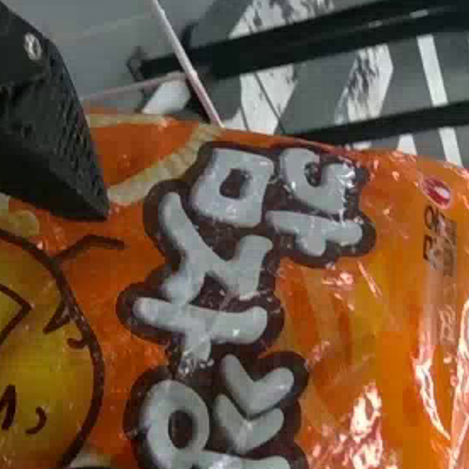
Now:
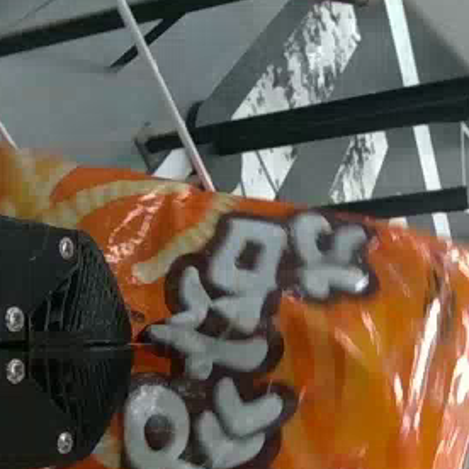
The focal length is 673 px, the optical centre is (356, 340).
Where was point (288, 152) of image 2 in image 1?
[288, 74]
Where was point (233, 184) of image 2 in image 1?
[233, 110]
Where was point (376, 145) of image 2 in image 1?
[380, 67]
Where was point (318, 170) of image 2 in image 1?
[321, 93]
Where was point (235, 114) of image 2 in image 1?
[231, 34]
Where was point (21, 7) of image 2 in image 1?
out of view
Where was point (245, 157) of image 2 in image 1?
[244, 80]
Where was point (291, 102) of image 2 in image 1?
[289, 21]
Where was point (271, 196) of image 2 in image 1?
[272, 122]
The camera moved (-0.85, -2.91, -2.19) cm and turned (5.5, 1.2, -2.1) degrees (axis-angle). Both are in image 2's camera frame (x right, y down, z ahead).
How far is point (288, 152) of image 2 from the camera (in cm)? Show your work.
Match in image 1: (288, 74)
Lens distortion: small
With the camera's turn undone = (288, 74) rotated by (-5.5, -1.2, 2.1) degrees = (285, 143)
Disparity in y = 143 − 152 = -9 px, too small to triangulate
Depth ≈ 293.2 cm
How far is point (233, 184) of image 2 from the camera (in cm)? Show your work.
Match in image 1: (233, 110)
Lens distortion: small
With the camera's turn undone = (233, 110) rotated by (-5.5, -1.2, 2.1) degrees = (229, 175)
Disparity in y = 175 − 184 = -9 px, too small to triangulate
Depth ≈ 242.7 cm
